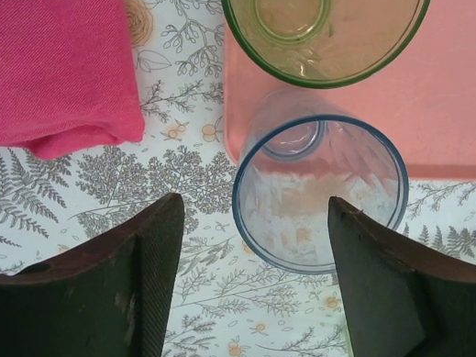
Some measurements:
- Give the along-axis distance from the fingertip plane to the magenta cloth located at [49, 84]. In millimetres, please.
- roughly 111 millimetres
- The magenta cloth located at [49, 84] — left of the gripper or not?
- yes
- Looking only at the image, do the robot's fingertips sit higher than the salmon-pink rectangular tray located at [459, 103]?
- no
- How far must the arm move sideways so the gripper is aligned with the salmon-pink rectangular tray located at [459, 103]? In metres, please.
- right: 0.171 metres
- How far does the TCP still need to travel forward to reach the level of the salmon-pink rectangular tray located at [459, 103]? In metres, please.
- roughly 0.147 metres
